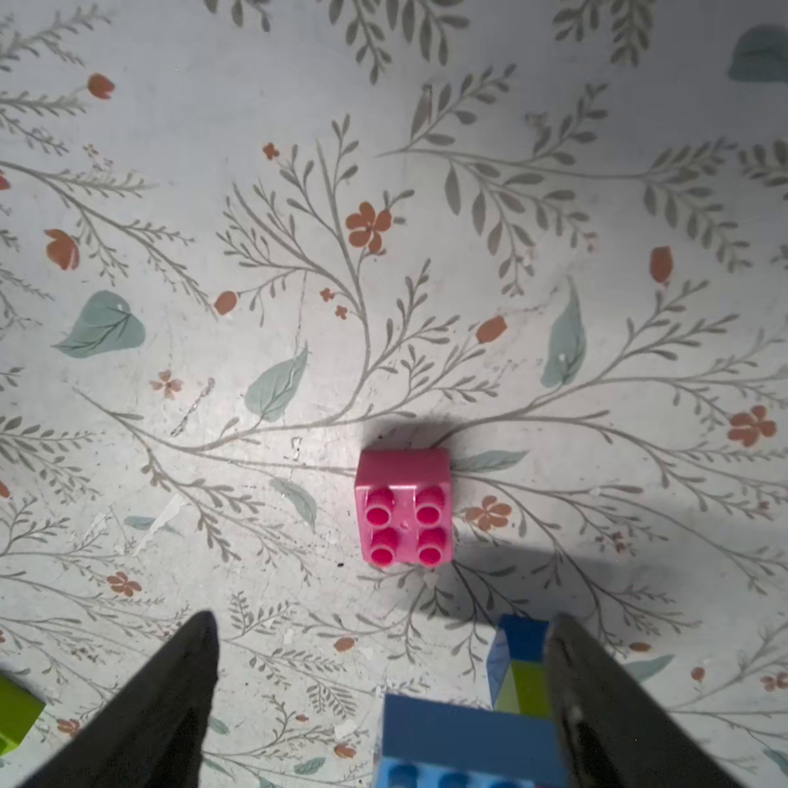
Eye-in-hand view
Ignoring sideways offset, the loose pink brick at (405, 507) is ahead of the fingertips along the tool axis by 0.051 meters.
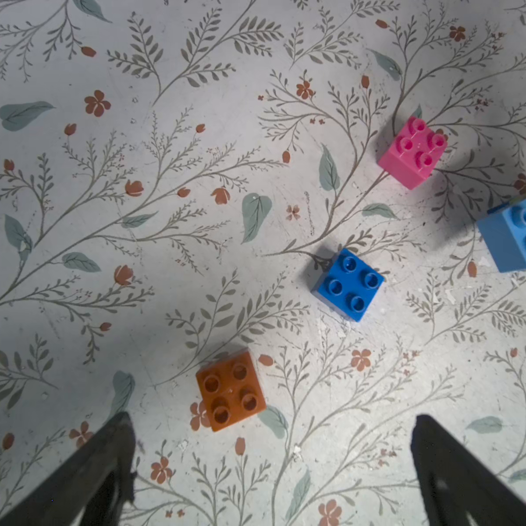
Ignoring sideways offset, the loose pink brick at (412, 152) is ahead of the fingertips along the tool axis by 0.144 meters.
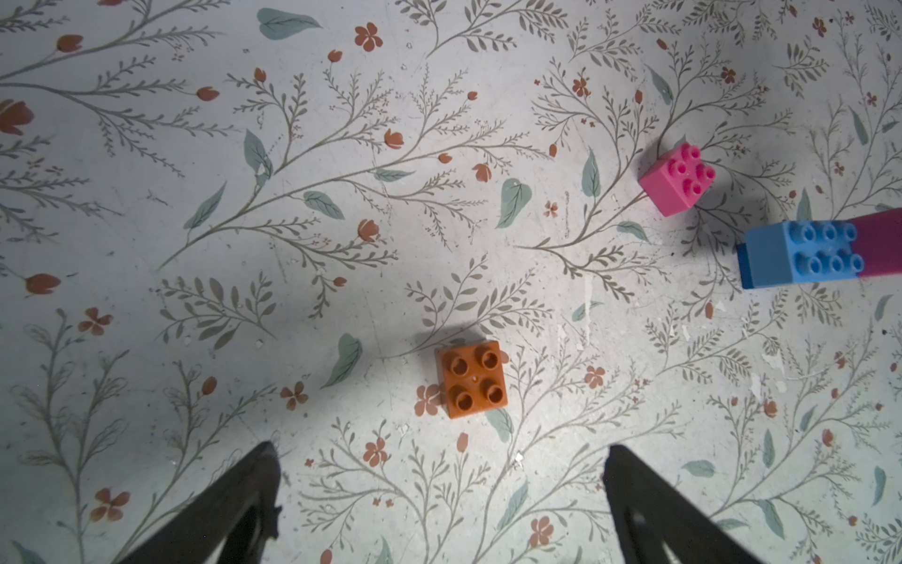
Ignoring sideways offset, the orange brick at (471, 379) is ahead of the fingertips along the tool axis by 0.060 meters.
